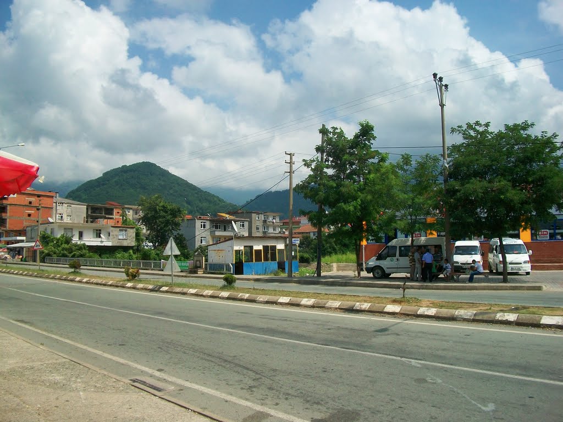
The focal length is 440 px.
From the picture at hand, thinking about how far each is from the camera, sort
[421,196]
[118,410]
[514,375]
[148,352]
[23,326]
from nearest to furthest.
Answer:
[118,410]
[514,375]
[148,352]
[23,326]
[421,196]

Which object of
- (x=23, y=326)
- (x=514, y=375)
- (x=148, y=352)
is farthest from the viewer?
(x=23, y=326)

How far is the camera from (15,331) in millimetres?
10602

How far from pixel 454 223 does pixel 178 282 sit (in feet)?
53.0

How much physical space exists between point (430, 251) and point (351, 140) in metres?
8.34

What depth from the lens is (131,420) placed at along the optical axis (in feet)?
16.2

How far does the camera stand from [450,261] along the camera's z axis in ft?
75.6

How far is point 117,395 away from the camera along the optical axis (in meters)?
5.77

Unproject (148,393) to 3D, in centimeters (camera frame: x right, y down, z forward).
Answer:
(-180, 246, 588)

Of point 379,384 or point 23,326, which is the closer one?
point 379,384

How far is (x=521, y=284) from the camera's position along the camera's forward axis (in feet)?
64.3

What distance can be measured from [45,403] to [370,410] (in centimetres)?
399

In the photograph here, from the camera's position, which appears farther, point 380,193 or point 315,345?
point 380,193

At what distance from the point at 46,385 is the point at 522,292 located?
17.6 m

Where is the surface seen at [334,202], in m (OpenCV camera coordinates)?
(3.25, -0.53, 27.02)

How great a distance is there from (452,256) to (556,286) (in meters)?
5.15

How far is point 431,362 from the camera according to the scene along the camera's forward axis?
275 inches

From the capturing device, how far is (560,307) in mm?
11023

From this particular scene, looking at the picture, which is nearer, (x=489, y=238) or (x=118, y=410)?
(x=118, y=410)

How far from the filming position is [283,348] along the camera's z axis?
8.31m

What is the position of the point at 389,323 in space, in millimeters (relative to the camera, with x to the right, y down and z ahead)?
(2609, 2728, 10539)

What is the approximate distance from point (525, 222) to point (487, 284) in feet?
12.4

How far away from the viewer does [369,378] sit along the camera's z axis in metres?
6.24
